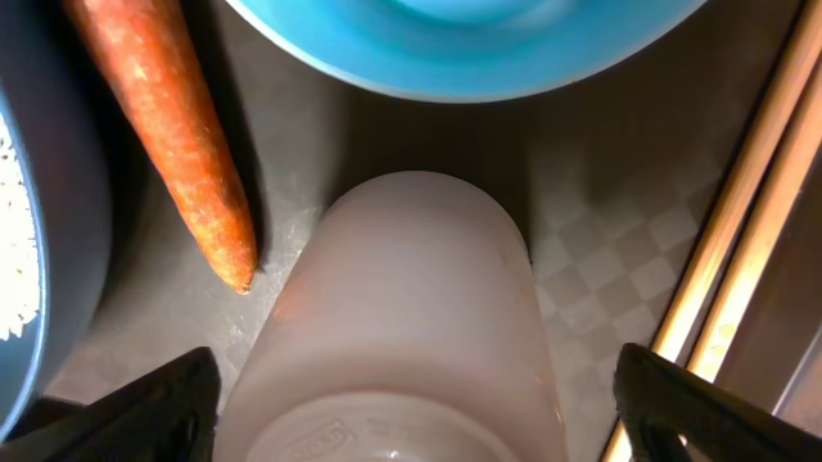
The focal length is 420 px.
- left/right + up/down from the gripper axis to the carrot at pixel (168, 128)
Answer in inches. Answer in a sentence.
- The sideways and vertical offset from the gripper's axis to the carrot at pixel (168, 128) is 2.5 inches left and 1.9 inches up.
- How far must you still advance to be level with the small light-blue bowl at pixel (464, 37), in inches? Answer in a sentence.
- The forward offset of the small light-blue bowl at pixel (464, 37) from the gripper's fingertips along the gripper's axis is 2.2 inches.
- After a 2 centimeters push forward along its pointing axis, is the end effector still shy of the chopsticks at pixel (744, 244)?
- Yes.
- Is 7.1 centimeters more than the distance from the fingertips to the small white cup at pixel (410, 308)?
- Yes.
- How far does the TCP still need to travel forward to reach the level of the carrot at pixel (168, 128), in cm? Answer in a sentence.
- Measured along the approach axis, the fingertips are short of the carrot at pixel (168, 128) by 4.0 centimeters.
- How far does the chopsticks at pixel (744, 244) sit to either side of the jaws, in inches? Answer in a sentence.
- With respect to the gripper tips, the lateral displacement of the chopsticks at pixel (744, 244) is 4.1 inches right.
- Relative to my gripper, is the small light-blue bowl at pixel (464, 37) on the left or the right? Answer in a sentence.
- In the photo, the small light-blue bowl at pixel (464, 37) is found to the right of the gripper.
